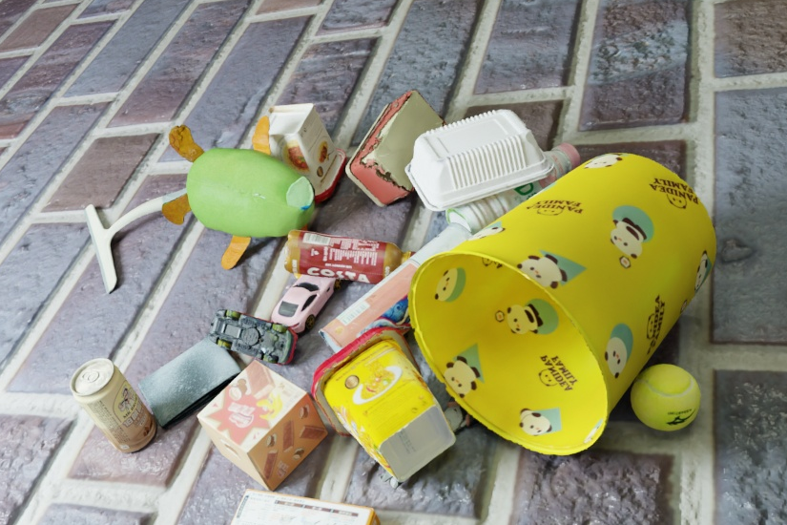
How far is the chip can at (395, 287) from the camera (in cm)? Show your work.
Edge pixels: (326, 343), (467, 229)
Real size parallel to the image plane ≈ 21.8 cm
Apparent size = √((467 - 326)² + (343 - 229)²) = 181 px
Focal length ≈ 880 px
Distance = focal length · real size / apparent size = 880 · 21.8 / 181 = 106.0 cm
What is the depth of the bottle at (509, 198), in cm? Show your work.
Edge pixels: (451, 225), (578, 150)
Real size parallel to the image plane ≈ 19.5 cm
Apparent size = √((578 - 451)² + (225 - 150)²) = 147 px
Distance = focal length · real size / apparent size = 880 · 19.5 / 147 = 116.7 cm
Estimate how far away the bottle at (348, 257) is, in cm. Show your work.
Edge pixels: (287, 240), (411, 255)
Real size parallel to the image plane ≈ 16.1 cm
Apparent size = √((411 - 287)² + (255 - 240)²) = 125 px
Distance = focal length · real size / apparent size = 880 · 16.1 / 125 = 113.3 cm
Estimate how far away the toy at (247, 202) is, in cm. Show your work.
Edge pixels: (161, 207), (314, 207)
Real size parallel to the image plane ≈ 21.8 cm
Apparent size = 314 - 161 = 153 px
Distance = focal length · real size / apparent size = 880 · 21.8 / 153 = 125.4 cm
